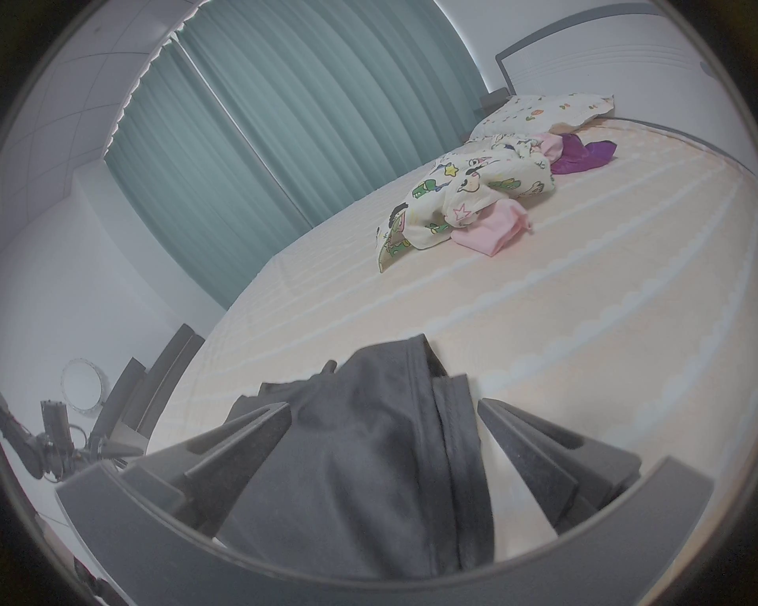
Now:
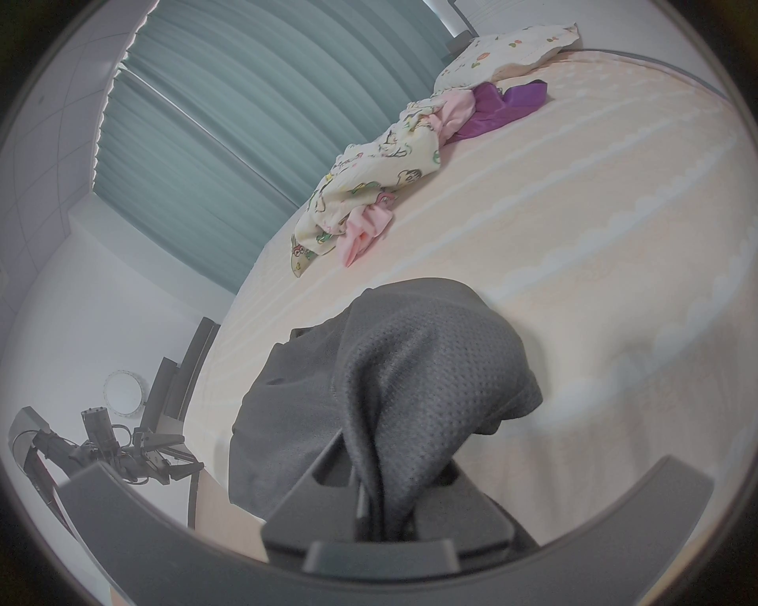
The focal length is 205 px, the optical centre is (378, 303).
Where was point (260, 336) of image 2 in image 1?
[319, 338]
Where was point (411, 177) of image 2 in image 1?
[537, 190]
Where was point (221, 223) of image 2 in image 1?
[227, 227]
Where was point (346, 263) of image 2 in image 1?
[492, 251]
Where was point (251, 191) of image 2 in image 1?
[267, 201]
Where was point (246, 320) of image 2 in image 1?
[269, 325]
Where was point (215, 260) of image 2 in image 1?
[210, 266]
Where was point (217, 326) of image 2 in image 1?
[197, 336]
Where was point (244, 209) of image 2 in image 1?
[255, 218]
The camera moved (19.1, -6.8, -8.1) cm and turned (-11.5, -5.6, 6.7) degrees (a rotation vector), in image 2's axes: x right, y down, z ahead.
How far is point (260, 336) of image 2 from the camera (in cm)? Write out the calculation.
Same point in image 1: (319, 338)
Lens distortion: too large to triangulate
Estimated depth ≈ 39.2 cm
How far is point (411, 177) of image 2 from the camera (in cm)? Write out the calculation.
Same point in image 1: (537, 190)
Lens distortion: too large to triangulate
Estimated depth ≈ 25.6 cm
